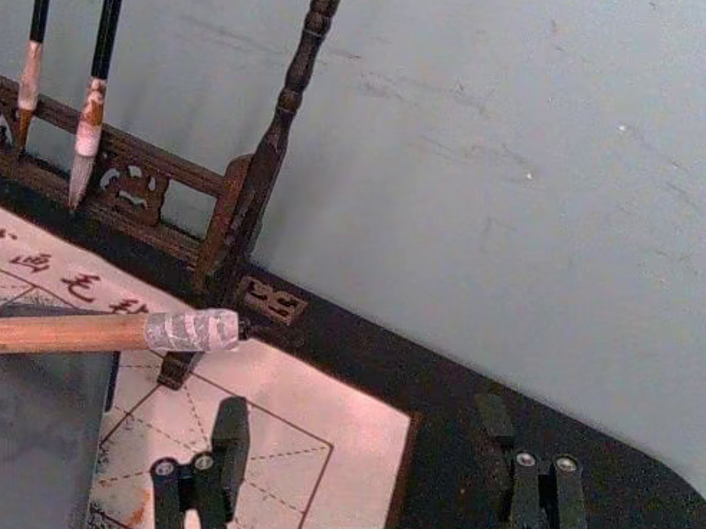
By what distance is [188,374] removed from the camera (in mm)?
320

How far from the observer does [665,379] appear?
1.374 feet

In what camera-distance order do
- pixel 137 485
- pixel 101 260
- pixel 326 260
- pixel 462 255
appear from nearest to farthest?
1. pixel 137 485
2. pixel 101 260
3. pixel 462 255
4. pixel 326 260

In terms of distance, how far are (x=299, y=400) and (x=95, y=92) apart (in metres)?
0.209

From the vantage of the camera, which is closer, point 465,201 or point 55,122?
point 55,122

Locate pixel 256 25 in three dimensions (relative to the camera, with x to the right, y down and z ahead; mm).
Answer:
(-68, -168, 386)

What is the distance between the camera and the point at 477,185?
394 millimetres

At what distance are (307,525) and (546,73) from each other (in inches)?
11.67

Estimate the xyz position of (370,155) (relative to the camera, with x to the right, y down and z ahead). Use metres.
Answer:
(0.013, -0.078, 0.403)

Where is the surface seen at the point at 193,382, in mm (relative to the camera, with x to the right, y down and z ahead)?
(-91, 67, 323)

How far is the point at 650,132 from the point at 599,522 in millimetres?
243

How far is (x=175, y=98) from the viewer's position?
0.423 metres

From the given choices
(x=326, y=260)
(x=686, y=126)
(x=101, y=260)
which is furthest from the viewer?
(x=326, y=260)

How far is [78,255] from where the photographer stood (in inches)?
14.73

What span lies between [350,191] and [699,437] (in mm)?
317

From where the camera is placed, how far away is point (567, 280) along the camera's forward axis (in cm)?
40.6

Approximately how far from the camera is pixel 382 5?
0.361 m

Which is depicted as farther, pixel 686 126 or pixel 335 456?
pixel 686 126

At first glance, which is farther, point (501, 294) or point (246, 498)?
point (501, 294)

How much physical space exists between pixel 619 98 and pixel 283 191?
0.239m

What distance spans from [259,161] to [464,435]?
0.219 metres

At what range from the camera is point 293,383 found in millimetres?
352

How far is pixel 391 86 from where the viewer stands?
0.381 meters
